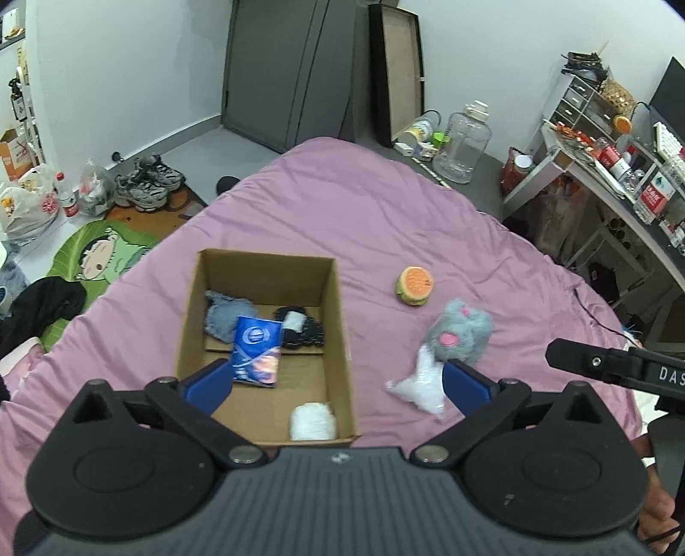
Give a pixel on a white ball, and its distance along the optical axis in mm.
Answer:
[313,421], 289 mm

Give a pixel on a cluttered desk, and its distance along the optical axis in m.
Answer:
[600, 171], 0.496 m

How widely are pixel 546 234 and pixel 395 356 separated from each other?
2.660 ft

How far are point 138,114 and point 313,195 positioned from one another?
109.0 cm

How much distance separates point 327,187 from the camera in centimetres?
56.7

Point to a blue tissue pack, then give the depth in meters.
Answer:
(257, 351), 0.328 meters

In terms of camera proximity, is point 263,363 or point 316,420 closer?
point 316,420

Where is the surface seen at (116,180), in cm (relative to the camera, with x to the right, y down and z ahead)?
(-84.8, -39.8, 94.6)

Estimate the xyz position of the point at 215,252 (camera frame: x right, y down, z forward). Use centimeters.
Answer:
(-13.4, -3.6, 32.5)

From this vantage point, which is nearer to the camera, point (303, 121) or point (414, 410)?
point (414, 410)

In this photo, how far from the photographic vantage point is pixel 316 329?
37.5 centimetres

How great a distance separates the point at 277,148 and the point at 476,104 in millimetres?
1053

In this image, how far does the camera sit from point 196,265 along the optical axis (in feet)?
1.001

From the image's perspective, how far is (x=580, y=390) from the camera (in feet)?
0.240

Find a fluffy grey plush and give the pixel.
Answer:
(460, 332)

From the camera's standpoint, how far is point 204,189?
1.182 meters

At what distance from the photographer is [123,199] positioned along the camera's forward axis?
0.979 metres

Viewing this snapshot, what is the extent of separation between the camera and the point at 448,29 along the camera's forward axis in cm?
75.9

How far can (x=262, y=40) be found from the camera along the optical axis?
108.7 cm

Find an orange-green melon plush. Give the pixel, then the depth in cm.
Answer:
(414, 285), 44.9 cm

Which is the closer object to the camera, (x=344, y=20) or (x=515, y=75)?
(x=515, y=75)

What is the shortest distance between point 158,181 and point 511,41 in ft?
4.401

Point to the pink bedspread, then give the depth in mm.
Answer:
[364, 205], 557 mm
